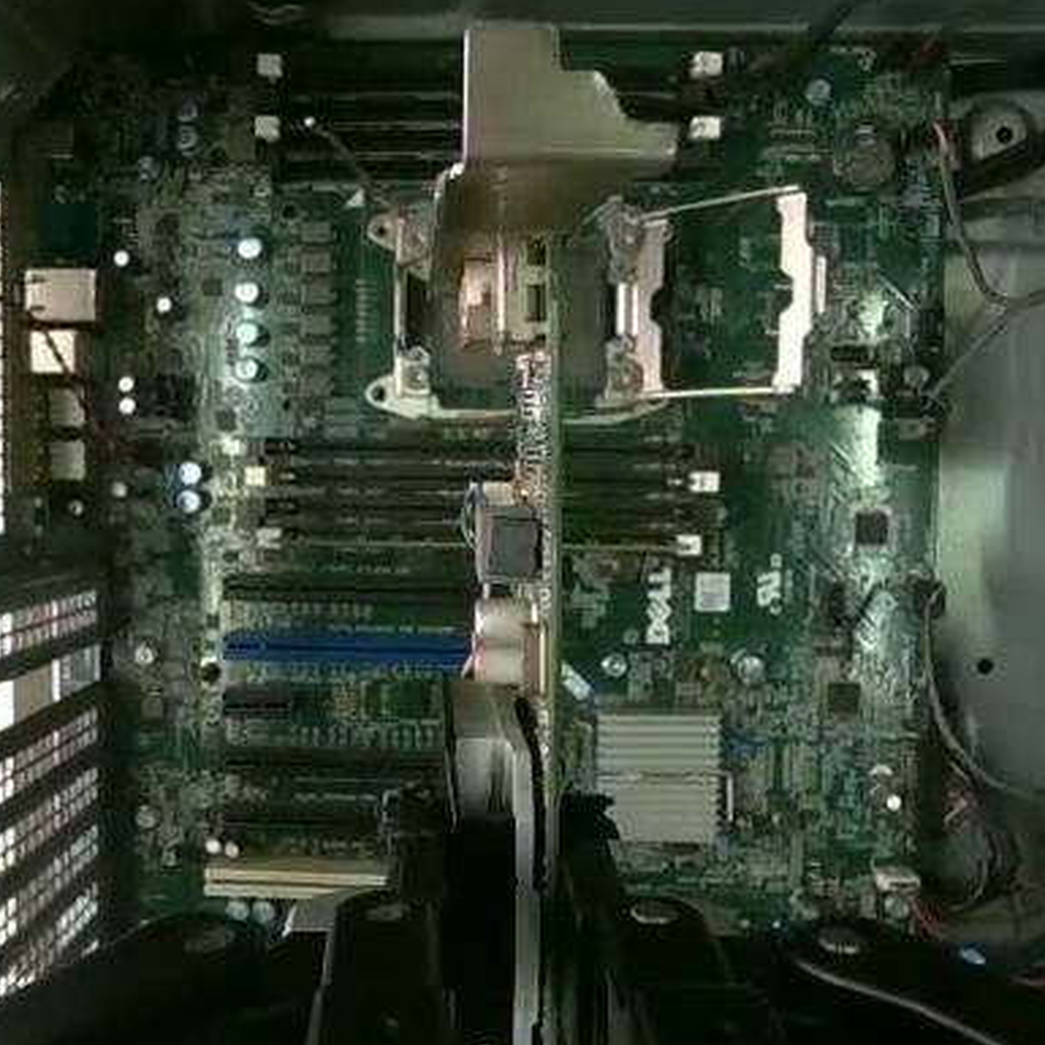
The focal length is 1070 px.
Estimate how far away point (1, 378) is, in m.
0.34
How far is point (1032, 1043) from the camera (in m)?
0.08
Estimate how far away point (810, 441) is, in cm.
36.2
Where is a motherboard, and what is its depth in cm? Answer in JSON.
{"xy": [717, 655], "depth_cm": 36.6}
